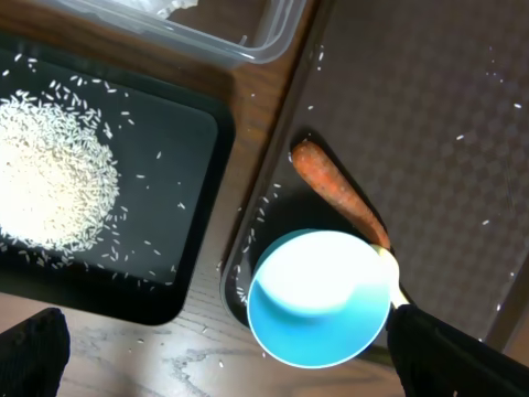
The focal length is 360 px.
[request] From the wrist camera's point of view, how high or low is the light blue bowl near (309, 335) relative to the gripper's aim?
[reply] Looks like 184 millimeters down.
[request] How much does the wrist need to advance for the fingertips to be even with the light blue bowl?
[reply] 168 millimeters forward.
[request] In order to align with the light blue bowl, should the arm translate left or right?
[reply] Right, no doubt.
